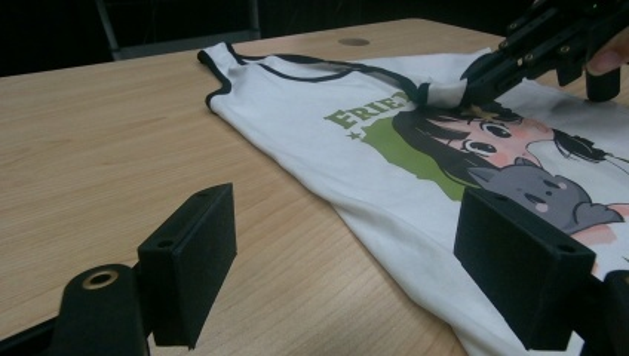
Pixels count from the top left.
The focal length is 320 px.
point <475, 303> distance to camera ... 14 centimetres
point <548, 325> to point <218, 28> dist ... 209 centimetres
farther from camera (point <218, 28> vs point <585, 335>) ... point <218, 28>
depth to point <548, 325> ... 7 centimetres
front-most of point <604, 88>, point <393, 199> ... point <393, 199>
point <149, 181> camera range ... 21 centimetres
